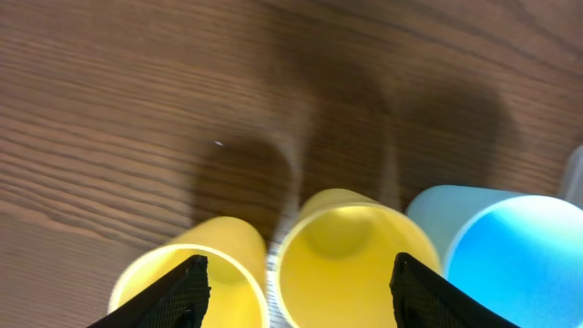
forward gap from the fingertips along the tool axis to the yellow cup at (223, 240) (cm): 5.5
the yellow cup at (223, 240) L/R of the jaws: left
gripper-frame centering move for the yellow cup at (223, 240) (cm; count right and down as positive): (-3.7, 3.5)
